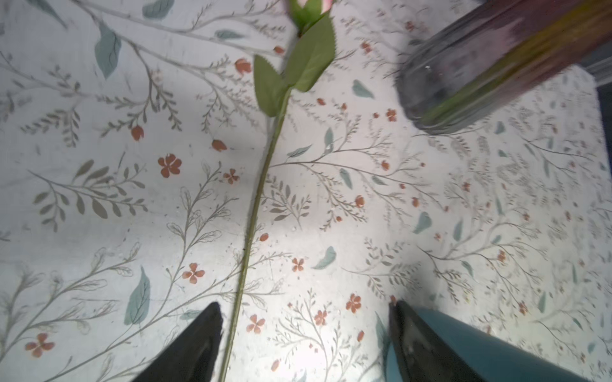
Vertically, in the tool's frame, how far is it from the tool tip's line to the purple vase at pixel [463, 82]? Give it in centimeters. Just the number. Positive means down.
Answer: -8.3
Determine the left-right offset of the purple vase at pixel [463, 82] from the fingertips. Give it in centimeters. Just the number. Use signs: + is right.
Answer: 14.7
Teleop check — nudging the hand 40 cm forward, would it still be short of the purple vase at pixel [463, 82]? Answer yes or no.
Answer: no
